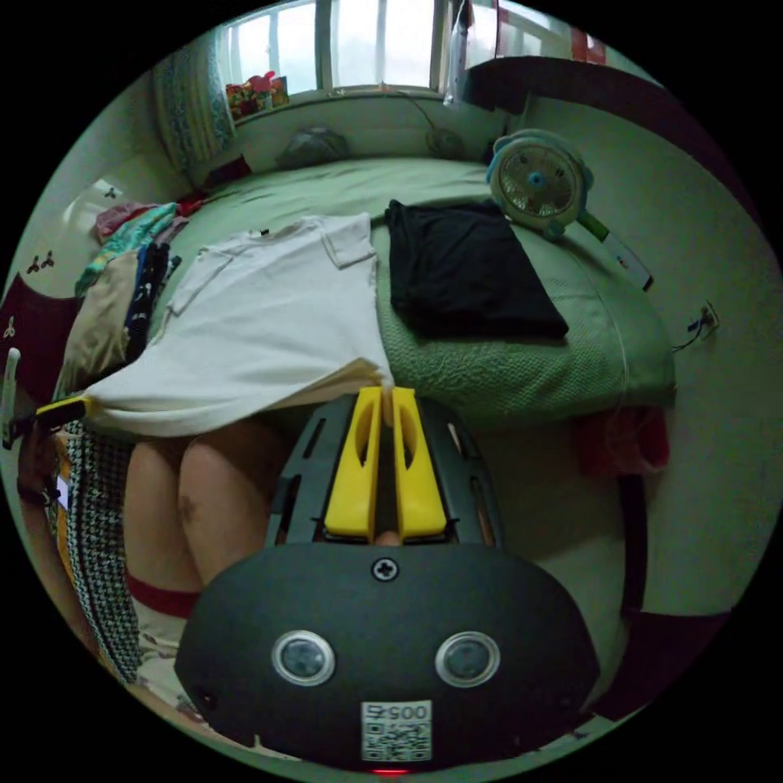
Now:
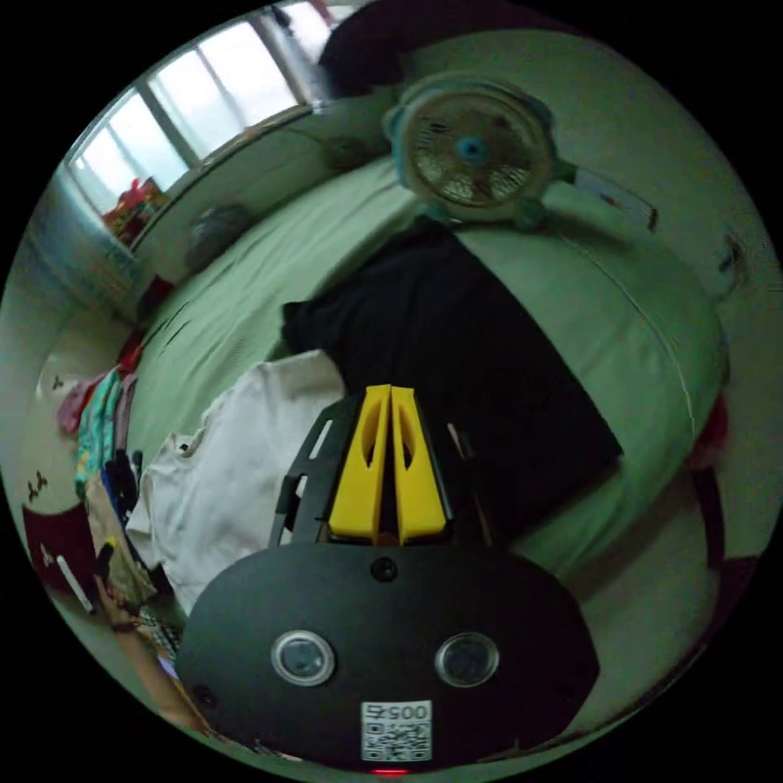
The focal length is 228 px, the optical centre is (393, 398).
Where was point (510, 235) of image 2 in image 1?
[538, 237]
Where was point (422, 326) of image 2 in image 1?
[470, 240]
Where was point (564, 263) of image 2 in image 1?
[563, 260]
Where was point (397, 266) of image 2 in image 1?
[464, 216]
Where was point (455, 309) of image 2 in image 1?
[491, 242]
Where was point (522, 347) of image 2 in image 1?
[520, 270]
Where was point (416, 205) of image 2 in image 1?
[488, 196]
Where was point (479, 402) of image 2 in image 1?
[491, 275]
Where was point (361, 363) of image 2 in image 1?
[430, 240]
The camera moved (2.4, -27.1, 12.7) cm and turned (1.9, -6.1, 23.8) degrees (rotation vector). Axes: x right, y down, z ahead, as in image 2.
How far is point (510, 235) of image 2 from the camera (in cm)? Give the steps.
In image 1: (538, 237)
Lens distortion: too large to triangulate
Depth ≈ 32.8 cm
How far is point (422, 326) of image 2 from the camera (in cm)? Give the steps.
In image 1: (470, 240)
Lens distortion: too large to triangulate
Depth ≈ 26.8 cm
